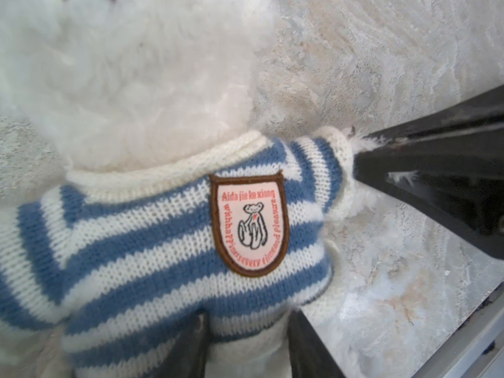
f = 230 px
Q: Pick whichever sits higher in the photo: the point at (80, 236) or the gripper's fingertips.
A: The point at (80, 236)
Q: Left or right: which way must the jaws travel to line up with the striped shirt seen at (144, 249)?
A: Left
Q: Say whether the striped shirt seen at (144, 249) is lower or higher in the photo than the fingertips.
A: Higher
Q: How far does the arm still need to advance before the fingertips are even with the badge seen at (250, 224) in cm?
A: 1.0 cm
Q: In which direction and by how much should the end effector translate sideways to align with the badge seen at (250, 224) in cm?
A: Right 0.2 cm
